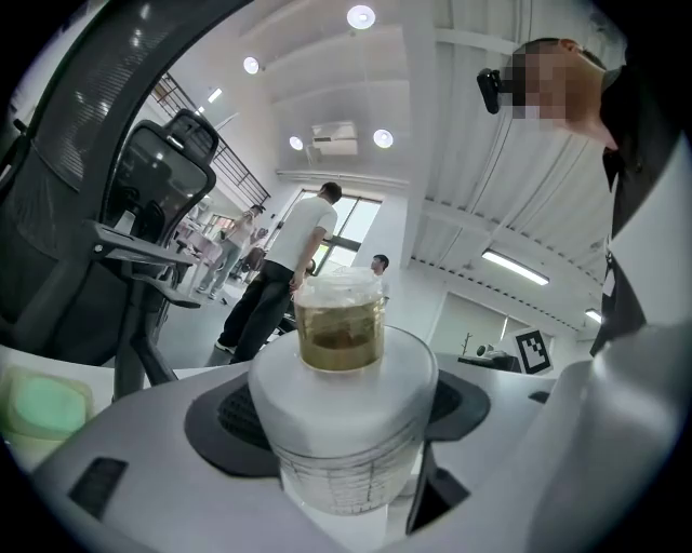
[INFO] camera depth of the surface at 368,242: 4053 mm
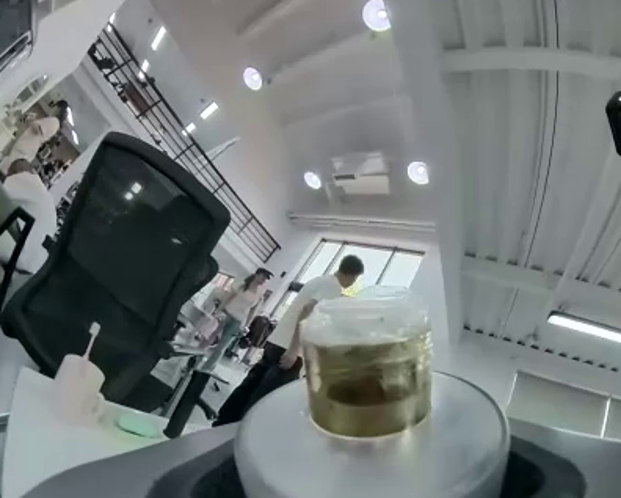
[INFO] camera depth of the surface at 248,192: 6538 mm
